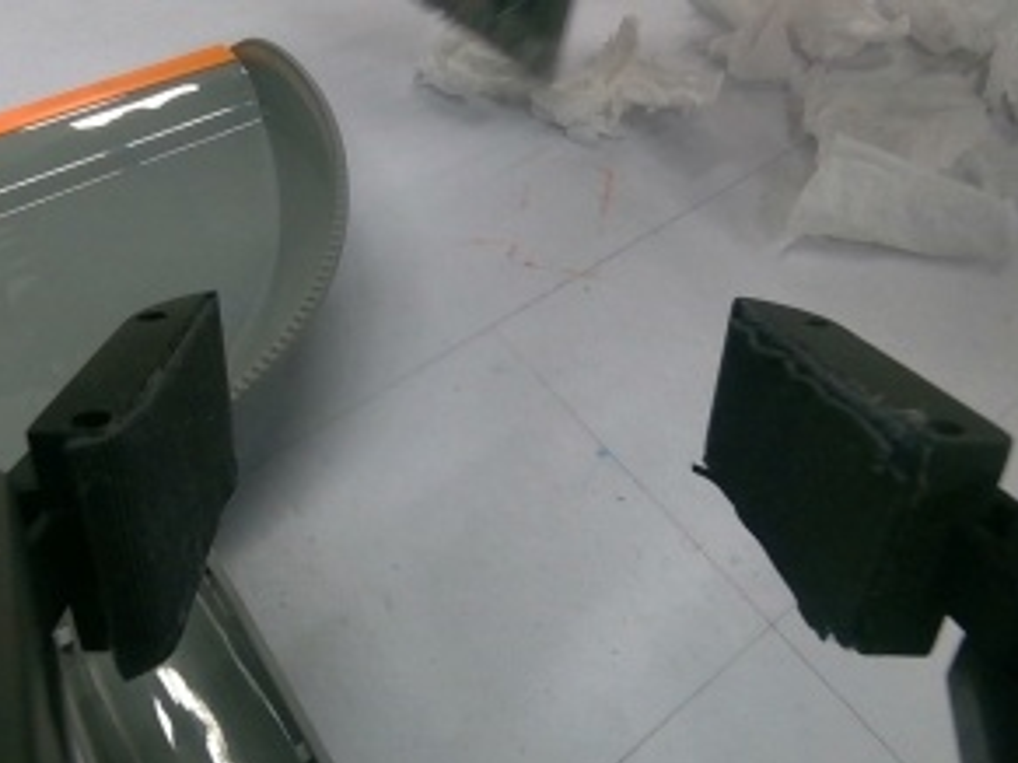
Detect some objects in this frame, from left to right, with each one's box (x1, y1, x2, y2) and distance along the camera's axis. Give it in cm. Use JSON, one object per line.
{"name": "crumpled white tissue", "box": [416, 24, 539, 102], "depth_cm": 24.1}
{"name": "crumpled white tissue", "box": [532, 18, 721, 140], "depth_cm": 23.4}
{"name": "crumpled white tissue", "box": [707, 0, 805, 84], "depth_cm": 25.4}
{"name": "crumpled white tissue", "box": [798, 63, 994, 172], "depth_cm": 23.3}

